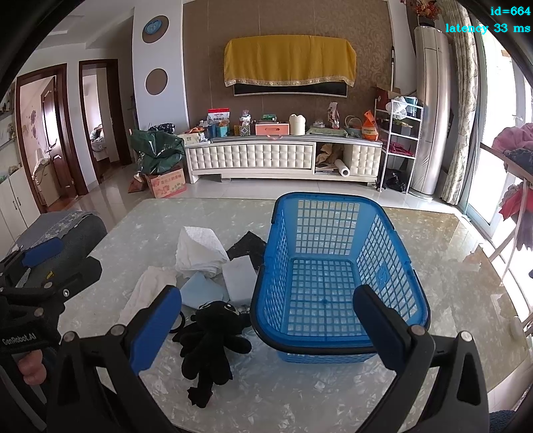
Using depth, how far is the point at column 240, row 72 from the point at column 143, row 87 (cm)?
112 centimetres.
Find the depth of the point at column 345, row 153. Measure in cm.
166 centimetres.
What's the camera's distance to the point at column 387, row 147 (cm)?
135 centimetres.
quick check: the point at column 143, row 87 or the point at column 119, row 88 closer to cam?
The point at column 143, row 87.
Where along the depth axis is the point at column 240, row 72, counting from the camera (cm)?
138 centimetres.
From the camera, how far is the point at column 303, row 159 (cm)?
157 centimetres.
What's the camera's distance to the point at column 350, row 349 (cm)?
14 centimetres.
